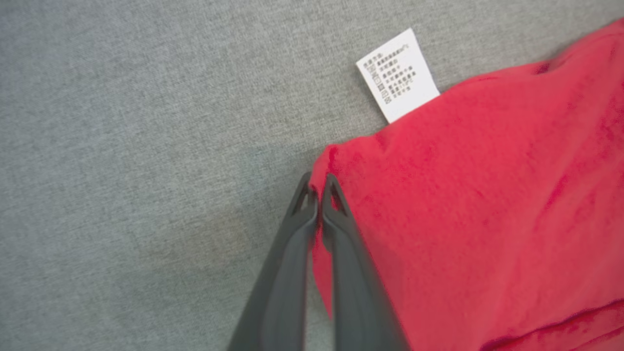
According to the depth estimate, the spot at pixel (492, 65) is 11.6 cm from the camera.
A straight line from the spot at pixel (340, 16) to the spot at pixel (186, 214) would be 11.9 cm long.
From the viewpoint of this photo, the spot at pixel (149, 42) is 10.7 cm away.
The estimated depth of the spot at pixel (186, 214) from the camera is 11.1 cm.
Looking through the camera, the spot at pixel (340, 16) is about 11.1 cm away.
